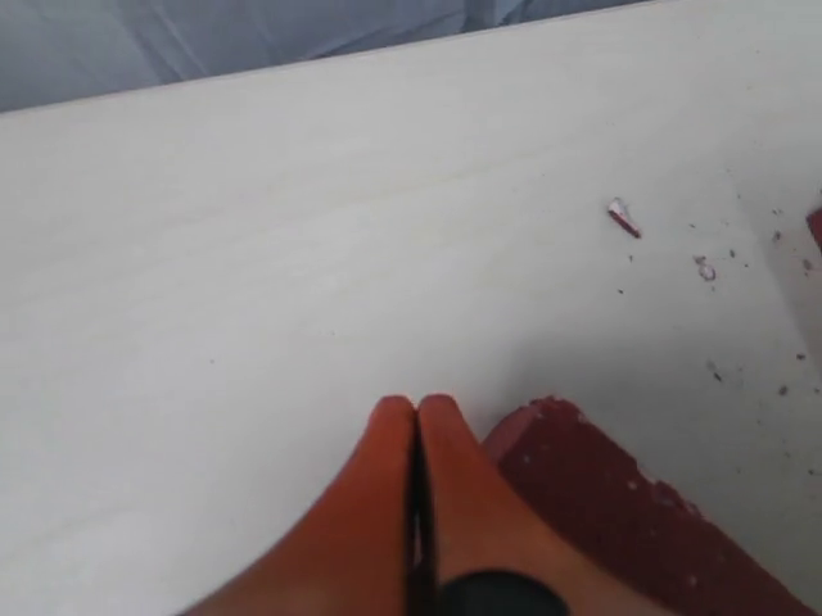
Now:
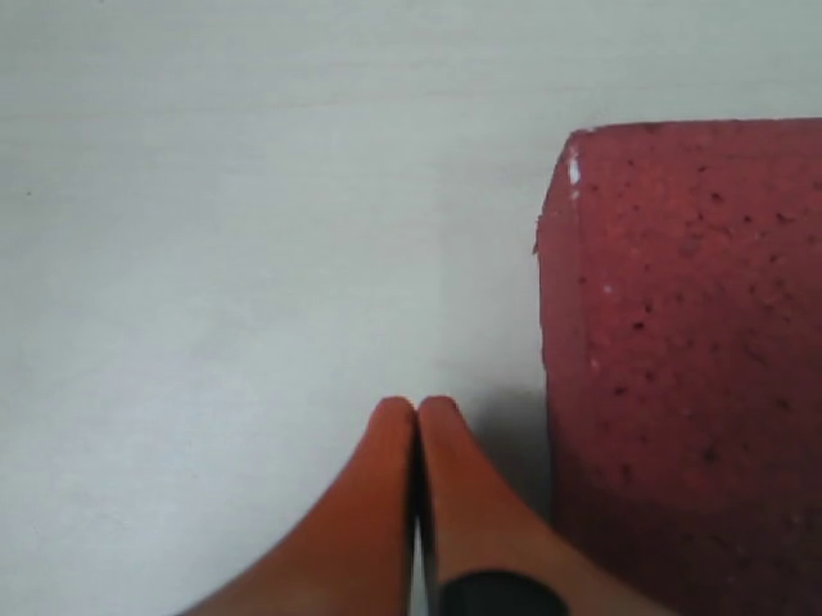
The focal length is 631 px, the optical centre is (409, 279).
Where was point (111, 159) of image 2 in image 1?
out of view
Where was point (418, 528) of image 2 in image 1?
on the gripper
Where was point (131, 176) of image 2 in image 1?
out of view
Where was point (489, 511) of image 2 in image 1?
on the gripper
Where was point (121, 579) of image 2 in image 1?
out of view
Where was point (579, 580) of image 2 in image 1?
on the gripper
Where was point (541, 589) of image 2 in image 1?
on the gripper
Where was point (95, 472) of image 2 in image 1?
out of view
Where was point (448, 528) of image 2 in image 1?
on the gripper
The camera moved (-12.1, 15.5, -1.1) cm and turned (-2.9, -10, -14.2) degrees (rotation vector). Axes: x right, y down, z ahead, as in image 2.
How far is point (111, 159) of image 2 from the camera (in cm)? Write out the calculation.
Match in image 1: out of view, so can't triangulate
Depth ≈ 17.0 cm
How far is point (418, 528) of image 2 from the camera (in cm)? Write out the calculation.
Match in image 1: it moves with the camera, so can't triangulate
Depth ≈ 10.8 cm
